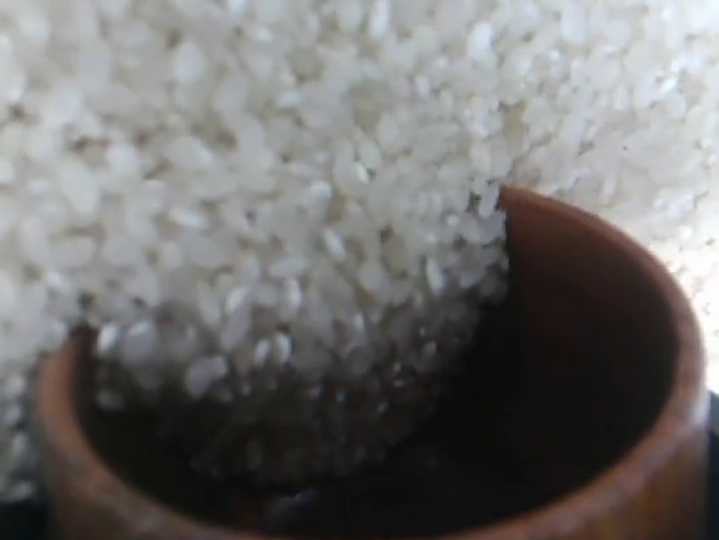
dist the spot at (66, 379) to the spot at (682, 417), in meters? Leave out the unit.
0.065
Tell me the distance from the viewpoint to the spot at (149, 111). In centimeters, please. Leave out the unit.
7.8
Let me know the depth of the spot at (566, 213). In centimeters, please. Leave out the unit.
9.9
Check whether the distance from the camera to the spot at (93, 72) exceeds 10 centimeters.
no
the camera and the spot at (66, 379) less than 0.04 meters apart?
no
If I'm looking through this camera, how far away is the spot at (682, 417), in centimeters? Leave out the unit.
6.9
